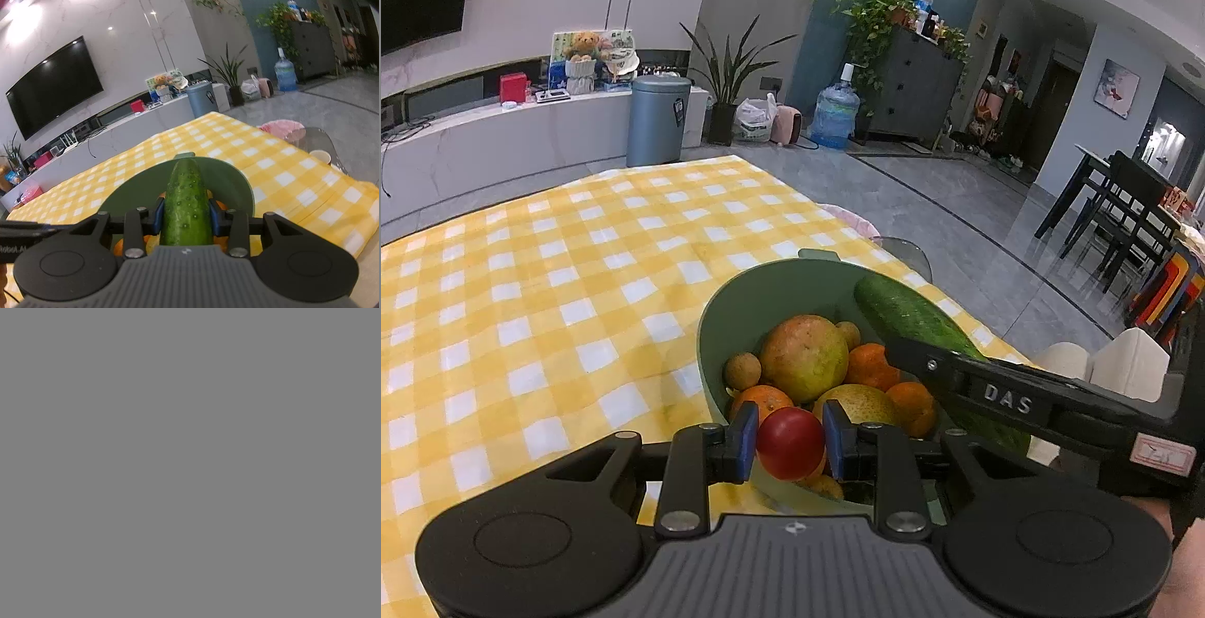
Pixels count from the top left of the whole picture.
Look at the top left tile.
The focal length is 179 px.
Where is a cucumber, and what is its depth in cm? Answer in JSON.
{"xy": [187, 204], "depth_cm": 10.8}
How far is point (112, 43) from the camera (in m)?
1.48
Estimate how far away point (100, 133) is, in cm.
161.5
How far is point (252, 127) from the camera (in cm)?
45.8
